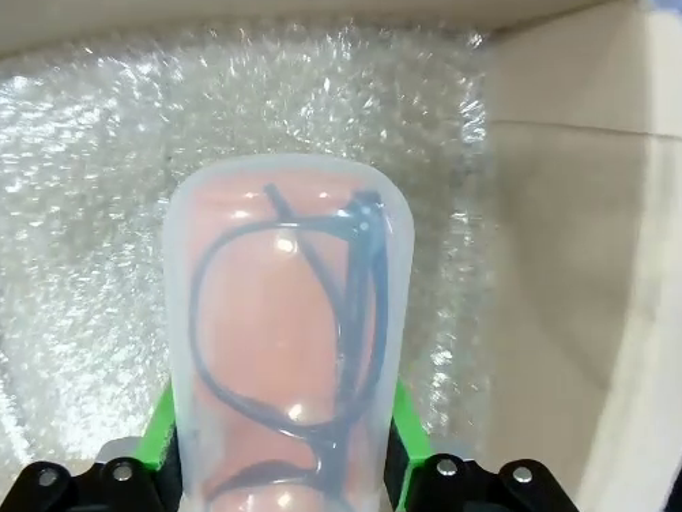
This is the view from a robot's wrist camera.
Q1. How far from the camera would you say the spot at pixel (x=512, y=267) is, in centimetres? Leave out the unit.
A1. 17.8

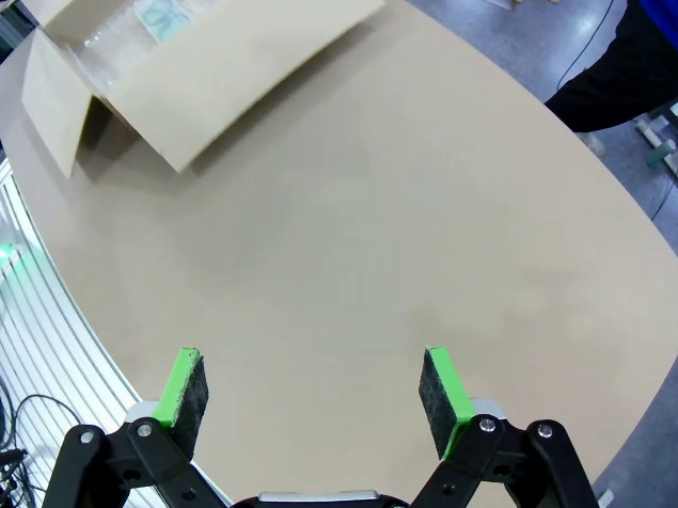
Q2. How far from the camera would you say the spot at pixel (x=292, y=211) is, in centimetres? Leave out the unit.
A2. 40.0

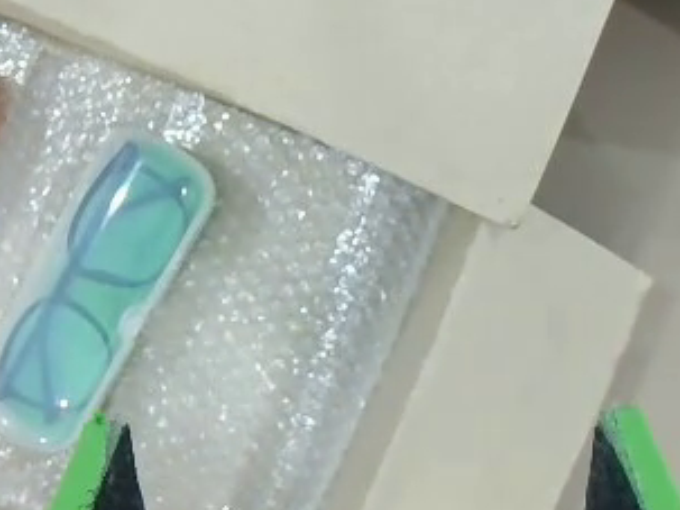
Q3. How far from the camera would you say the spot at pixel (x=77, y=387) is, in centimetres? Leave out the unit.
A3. 37.5

